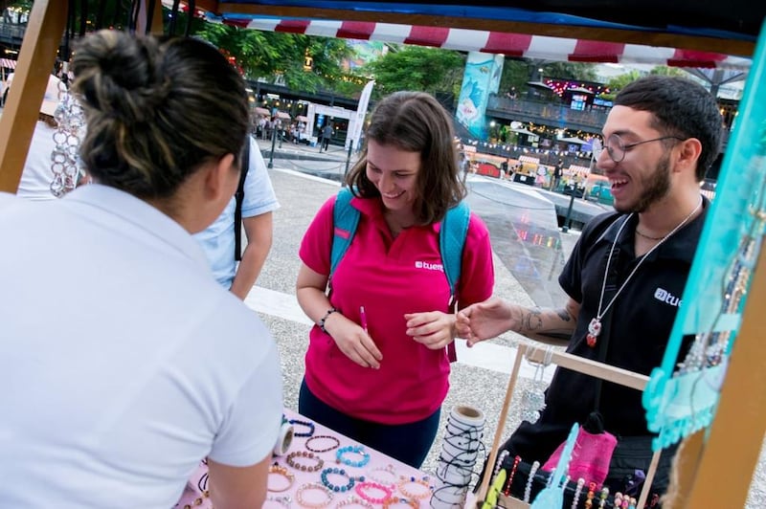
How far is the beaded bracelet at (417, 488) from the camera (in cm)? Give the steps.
Edge pixels: (398, 488), (432, 488)
Physical span ~ 8.6 cm
Span in pixels = 432 - 398 = 34 px
Focal length ~ 550 px
Distance = focal length * physical span / span in pixels = 550 * 8.6 / 34 = 139.1 cm
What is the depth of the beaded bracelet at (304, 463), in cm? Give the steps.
Edge pixels: (286, 457), (323, 466)
Physical span ~ 10.0 cm
Span in pixels = sqrt((323 - 286)**2 + (466 - 457)**2) = 38 px
Distance = focal length * physical span / span in pixels = 550 * 10.0 / 38 = 144.7 cm
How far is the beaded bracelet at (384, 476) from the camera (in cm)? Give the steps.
Edge pixels: (369, 470), (397, 480)
Physical span ~ 7.7 cm
Span in pixels = sqrt((397 - 369)**2 + (480 - 470)**2) = 30 px
Distance = focal length * physical span / span in pixels = 550 * 7.7 / 30 = 141.2 cm
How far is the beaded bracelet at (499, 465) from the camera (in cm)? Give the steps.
Edge pixels: (503, 449), (495, 486)
Physical span ~ 8.4 cm
Span in pixels = sqrt((503 - 495)**2 + (486 - 449)**2) = 38 px
Distance = focal length * physical span / span in pixels = 550 * 8.4 / 38 = 121.6 cm
